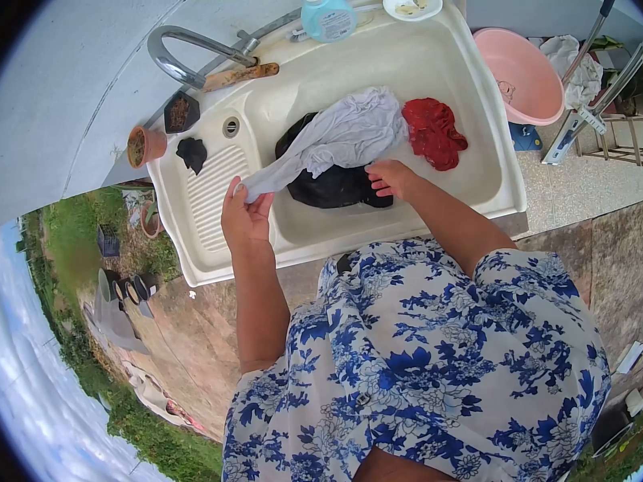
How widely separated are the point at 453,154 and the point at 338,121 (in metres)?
0.315

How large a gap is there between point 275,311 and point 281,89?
592 mm

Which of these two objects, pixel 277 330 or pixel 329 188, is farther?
pixel 329 188

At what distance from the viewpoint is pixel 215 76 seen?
50.3 centimetres

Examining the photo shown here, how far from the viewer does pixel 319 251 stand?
611mm

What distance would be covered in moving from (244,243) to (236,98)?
1.575 feet

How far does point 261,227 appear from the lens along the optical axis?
1.289ft

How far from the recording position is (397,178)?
0.449 metres

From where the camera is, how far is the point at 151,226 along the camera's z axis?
1761 mm

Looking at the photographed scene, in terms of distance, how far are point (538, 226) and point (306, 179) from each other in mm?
1314

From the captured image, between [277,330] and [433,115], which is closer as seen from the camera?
[277,330]

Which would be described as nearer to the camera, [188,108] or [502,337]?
[502,337]

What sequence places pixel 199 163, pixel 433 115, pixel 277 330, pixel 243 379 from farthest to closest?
1. pixel 199 163
2. pixel 433 115
3. pixel 277 330
4. pixel 243 379

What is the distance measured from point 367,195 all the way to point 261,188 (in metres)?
0.309

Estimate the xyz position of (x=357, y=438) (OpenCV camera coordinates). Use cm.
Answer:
(2.3, 14.4, 13.7)

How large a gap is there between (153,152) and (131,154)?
81 mm

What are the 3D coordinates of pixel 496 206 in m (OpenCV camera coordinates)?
(0.378, -0.077, 0.437)

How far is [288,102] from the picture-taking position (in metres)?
0.642

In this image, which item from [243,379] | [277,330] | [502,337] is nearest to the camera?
[502,337]

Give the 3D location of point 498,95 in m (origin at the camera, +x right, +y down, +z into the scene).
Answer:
(0.341, -0.293, 0.330)

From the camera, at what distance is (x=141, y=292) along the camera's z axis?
229.3 cm

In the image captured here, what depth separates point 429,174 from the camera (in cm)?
60.5

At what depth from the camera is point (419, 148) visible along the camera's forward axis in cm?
57.8
